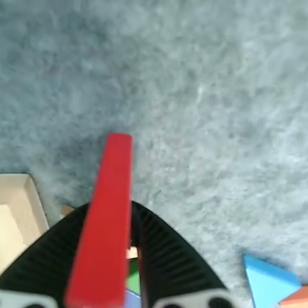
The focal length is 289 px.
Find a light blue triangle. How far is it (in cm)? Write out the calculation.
Pixel: (268, 276)
Edges: (248, 283), (293, 273)
Size in pixels = sqrt((293 - 248)**2 + (283 - 273)**2) = 46 px
Actual size ~ 2.4 cm
Distance = focal length * actual size / size in pixels = 289 * 2.4 / 46 = 15.1 cm
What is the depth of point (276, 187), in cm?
12.1
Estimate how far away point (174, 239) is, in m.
0.099
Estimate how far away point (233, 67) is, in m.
0.092
